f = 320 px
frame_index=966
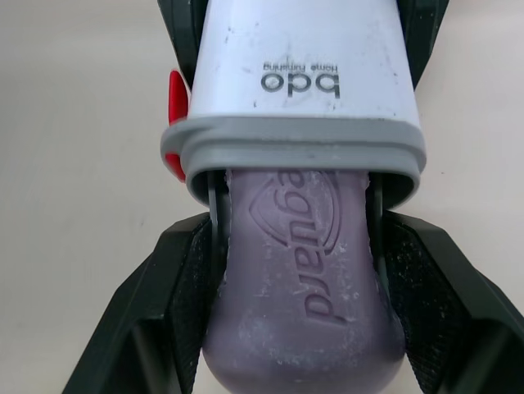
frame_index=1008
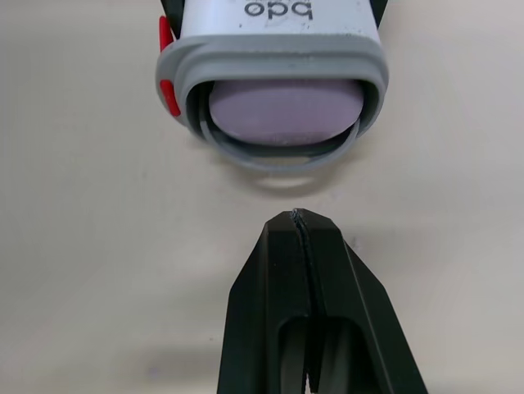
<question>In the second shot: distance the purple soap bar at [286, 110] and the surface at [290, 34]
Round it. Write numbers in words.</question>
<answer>two centimetres</answer>
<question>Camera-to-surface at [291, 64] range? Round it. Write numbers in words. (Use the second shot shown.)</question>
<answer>eight centimetres</answer>
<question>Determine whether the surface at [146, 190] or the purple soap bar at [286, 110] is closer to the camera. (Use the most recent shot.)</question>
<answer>the purple soap bar at [286, 110]</answer>
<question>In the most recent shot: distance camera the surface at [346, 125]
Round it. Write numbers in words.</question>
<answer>nine centimetres</answer>
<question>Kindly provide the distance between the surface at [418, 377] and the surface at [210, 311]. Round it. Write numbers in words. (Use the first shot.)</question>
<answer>five centimetres</answer>
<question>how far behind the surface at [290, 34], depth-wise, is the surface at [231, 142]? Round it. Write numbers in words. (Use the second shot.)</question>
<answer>two centimetres</answer>
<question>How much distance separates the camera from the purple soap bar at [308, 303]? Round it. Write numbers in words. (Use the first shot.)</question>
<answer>seven centimetres</answer>
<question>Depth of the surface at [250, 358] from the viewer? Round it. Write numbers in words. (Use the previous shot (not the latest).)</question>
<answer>seven centimetres</answer>
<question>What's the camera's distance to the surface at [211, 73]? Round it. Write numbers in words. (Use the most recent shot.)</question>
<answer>eight centimetres</answer>
